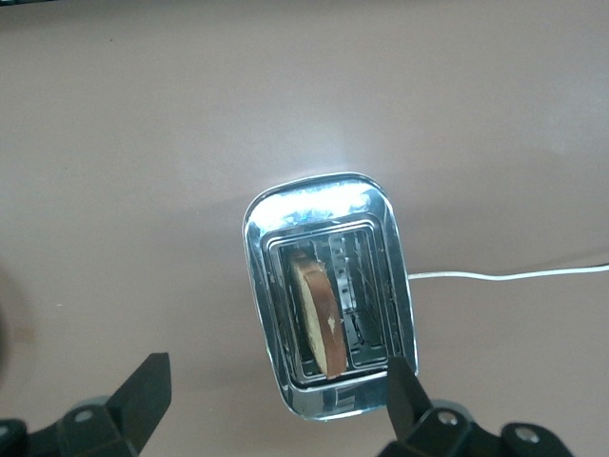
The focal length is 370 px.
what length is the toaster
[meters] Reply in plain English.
Approximately 0.247 m.
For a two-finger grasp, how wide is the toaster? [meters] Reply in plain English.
0.153 m or so.
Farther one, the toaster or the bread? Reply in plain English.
It would be the toaster.
